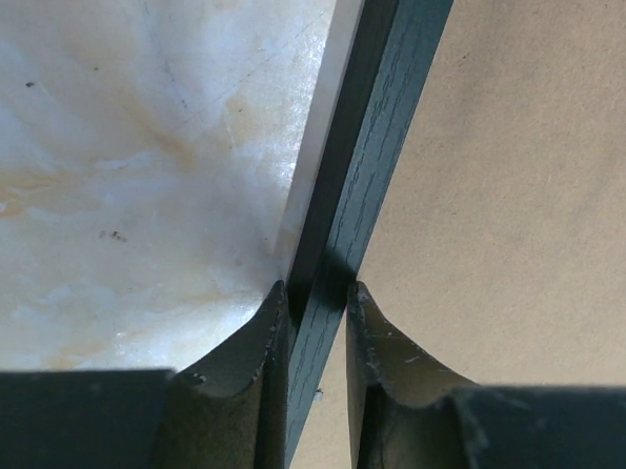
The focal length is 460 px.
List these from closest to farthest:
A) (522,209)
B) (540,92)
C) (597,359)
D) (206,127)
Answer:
1. (206,127)
2. (540,92)
3. (522,209)
4. (597,359)

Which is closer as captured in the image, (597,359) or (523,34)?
(523,34)

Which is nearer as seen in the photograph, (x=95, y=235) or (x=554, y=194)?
(x=95, y=235)

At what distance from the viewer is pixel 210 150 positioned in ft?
0.383

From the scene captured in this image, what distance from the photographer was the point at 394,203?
143 millimetres

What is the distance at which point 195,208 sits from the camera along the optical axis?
0.124m

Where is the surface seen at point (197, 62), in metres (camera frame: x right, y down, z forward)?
(-0.027, -0.040, 0.105)

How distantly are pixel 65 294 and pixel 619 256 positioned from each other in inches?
9.02

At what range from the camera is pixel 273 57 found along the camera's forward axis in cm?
11.0

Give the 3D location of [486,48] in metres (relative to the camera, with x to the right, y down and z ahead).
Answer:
(0.048, -0.052, 0.125)

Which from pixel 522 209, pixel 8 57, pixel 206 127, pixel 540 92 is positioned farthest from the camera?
pixel 522 209

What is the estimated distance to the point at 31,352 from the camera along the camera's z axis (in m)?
0.128

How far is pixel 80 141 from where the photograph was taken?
0.341 ft

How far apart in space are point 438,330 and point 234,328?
0.281 feet

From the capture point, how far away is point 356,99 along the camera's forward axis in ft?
0.384

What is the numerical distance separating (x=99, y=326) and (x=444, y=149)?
115 millimetres

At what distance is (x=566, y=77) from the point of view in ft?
0.463

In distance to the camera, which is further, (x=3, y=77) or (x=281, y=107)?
(x=281, y=107)

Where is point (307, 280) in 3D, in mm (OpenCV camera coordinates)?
(-2, 14, 141)

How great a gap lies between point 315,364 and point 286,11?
0.375ft

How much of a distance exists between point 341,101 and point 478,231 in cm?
7.7

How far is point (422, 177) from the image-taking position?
5.55 inches

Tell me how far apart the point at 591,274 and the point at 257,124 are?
0.585ft
